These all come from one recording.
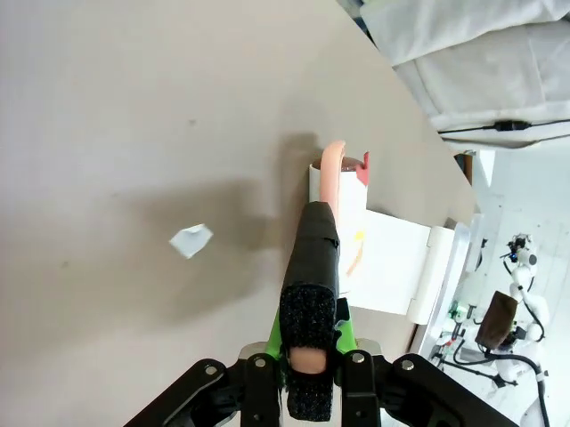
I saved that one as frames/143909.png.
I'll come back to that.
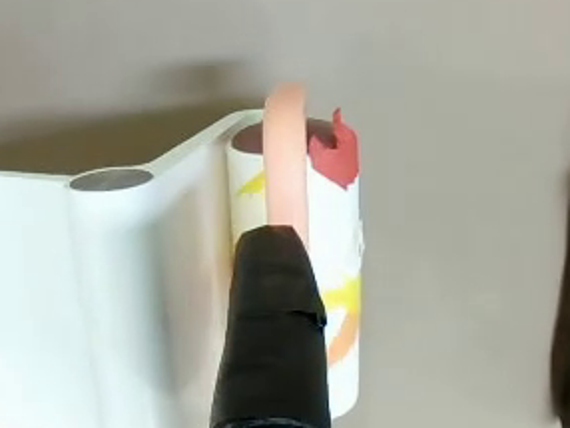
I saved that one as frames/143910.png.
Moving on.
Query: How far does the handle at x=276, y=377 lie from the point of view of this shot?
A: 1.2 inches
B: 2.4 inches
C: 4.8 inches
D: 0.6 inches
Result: C: 4.8 inches
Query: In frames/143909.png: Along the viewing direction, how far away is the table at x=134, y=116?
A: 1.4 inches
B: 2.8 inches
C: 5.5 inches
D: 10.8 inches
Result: C: 5.5 inches
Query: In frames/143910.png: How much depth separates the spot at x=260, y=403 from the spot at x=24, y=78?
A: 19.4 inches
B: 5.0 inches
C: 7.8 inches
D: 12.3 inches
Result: B: 5.0 inches
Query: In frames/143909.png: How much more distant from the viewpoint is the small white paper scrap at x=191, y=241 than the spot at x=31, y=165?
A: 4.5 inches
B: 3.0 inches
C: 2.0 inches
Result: B: 3.0 inches
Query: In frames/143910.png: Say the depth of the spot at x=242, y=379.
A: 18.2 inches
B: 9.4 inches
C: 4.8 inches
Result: C: 4.8 inches
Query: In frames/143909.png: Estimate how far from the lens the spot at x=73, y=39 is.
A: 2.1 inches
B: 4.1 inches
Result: B: 4.1 inches
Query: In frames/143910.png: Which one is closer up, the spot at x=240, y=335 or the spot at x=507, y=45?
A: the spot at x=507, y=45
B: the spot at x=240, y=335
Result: B: the spot at x=240, y=335
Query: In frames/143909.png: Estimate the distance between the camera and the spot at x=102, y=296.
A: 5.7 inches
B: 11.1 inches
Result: A: 5.7 inches
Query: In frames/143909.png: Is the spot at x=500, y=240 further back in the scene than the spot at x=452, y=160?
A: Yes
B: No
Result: A: Yes
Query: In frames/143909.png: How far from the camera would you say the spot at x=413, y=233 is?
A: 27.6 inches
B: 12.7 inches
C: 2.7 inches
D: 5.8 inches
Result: B: 12.7 inches
